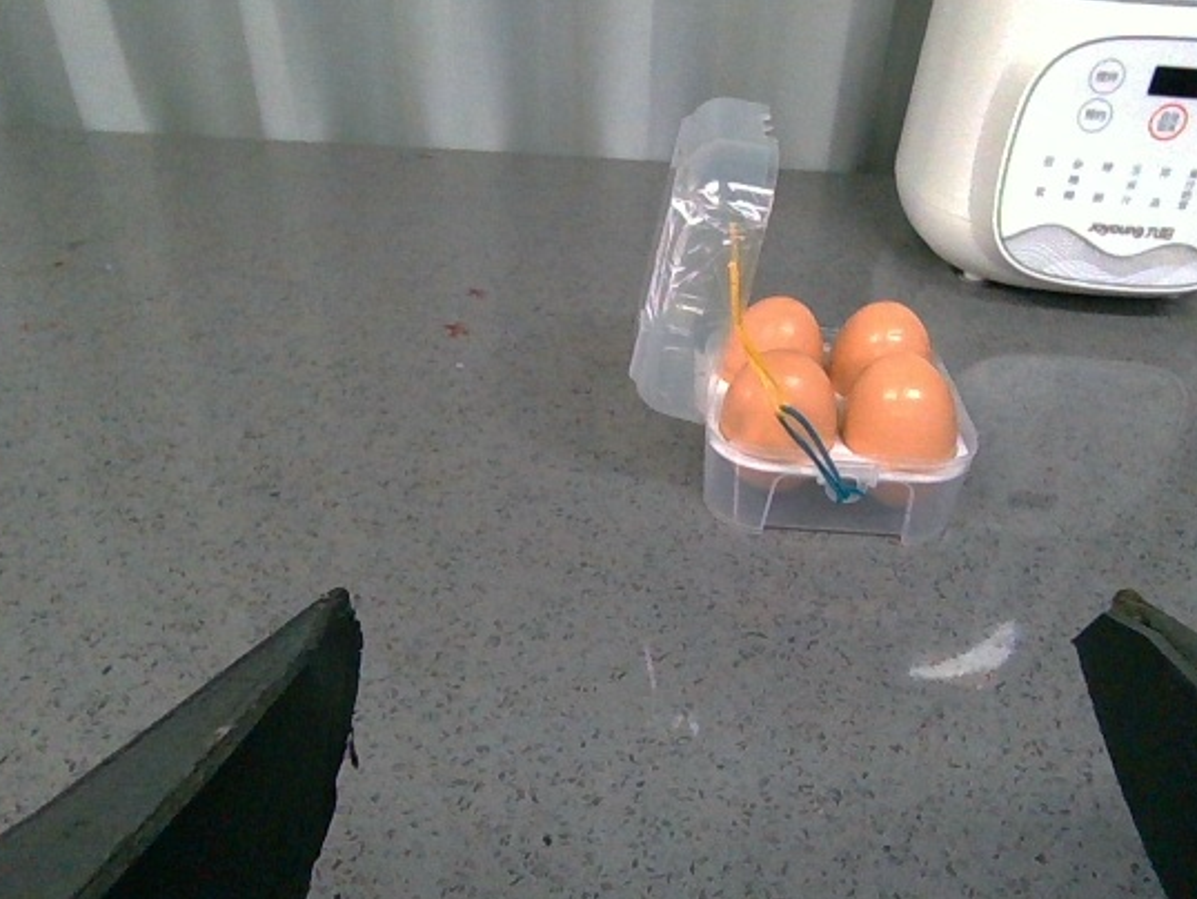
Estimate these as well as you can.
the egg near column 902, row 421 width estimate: 38 millimeters
